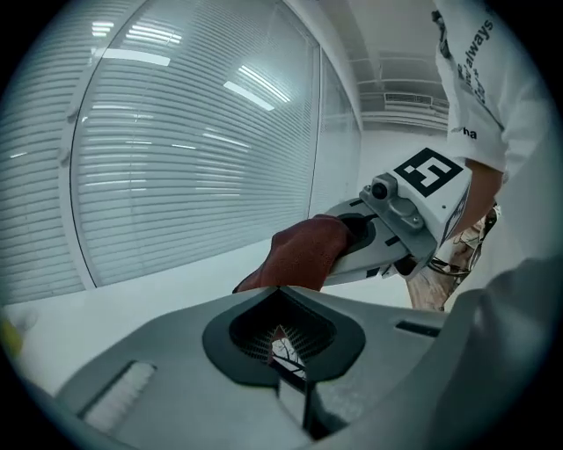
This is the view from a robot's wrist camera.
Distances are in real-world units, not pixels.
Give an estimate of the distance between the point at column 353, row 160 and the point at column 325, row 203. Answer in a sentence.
As the crow flies, the point at column 353, row 160 to the point at column 325, row 203 is 1259 mm.
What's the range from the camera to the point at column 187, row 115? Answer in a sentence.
Relative to the camera, the point at column 187, row 115 sits at a depth of 273 mm.
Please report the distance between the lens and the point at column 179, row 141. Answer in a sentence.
The point at column 179, row 141 appears at a camera distance of 283 mm.
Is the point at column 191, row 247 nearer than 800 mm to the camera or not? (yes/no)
Yes.
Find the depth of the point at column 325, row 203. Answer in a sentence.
The depth of the point at column 325, row 203 is 1205 mm.
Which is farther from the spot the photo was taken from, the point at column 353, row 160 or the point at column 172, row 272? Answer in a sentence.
Of the point at column 353, row 160 and the point at column 172, row 272, the more remote from the camera is the point at column 353, row 160.
